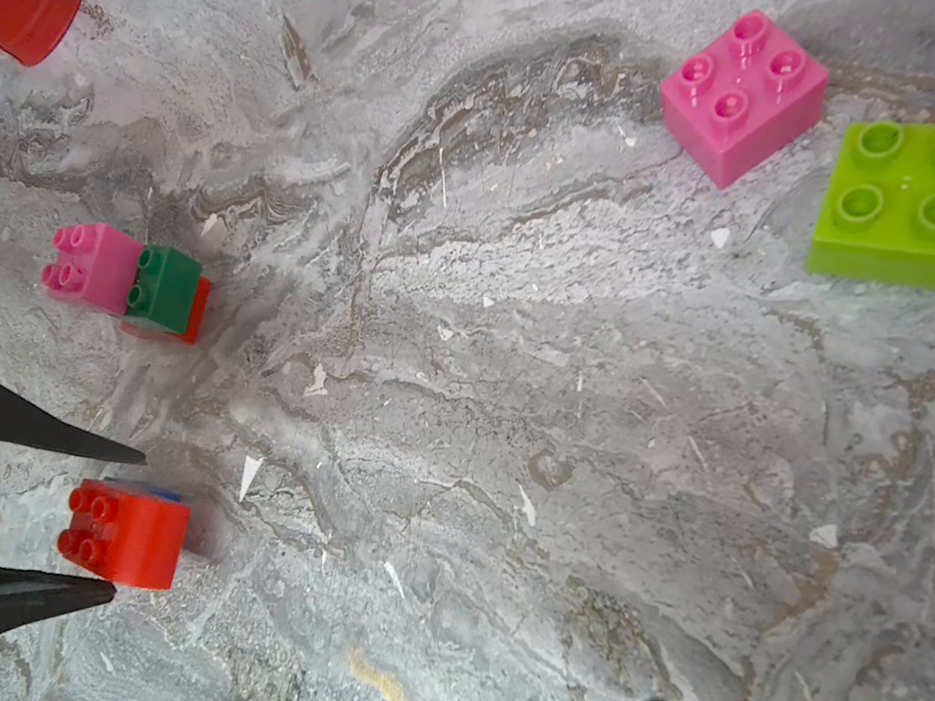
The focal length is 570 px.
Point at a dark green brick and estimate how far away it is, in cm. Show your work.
Position in the image: (164, 285)
Edges: (152, 329), (175, 248)
Size in the image = √((175 - 152)² + (329 - 248)²) = 84 px
True size ≈ 3.5 cm
Depth = focal length × true size / size in the image = 570 × 3.5 / 84 = 23.8 cm
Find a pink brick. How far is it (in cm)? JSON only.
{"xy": [87, 263], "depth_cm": 24.5}
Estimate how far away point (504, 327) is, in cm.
21.0
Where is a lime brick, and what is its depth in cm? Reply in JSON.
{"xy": [902, 205], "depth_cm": 14.3}
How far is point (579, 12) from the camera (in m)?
0.223
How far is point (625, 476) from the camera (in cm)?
18.0
